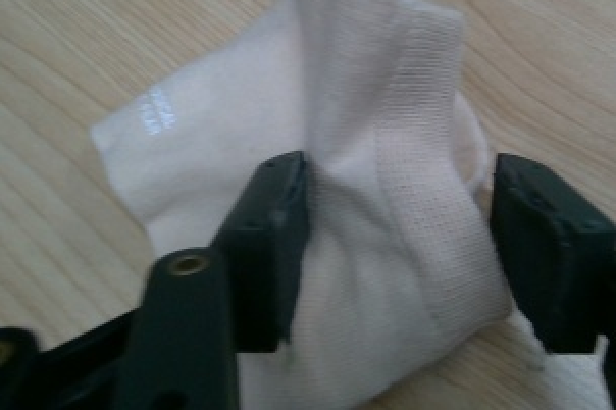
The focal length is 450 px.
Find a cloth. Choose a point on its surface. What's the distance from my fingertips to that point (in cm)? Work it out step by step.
Where the fingertips would meet: at (399, 190), depth ≈ 11.2 cm
Cloth: at (331, 84), depth ≈ 8.3 cm
Ahead = object depth - fingertip depth = 8.3 - 11.2 = -2.9 cm
Right of the fingertips ≈ -1.5 cm
Down from the fingertips ≈ -2.2 cm
Total distance = √(ahead² + right² + down²) = √((-2.9)² + (-1.5)² + (-2.2)²) = 3.9 cm
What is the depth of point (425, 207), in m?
0.08
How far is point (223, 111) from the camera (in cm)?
9.6
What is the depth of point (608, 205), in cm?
11.1
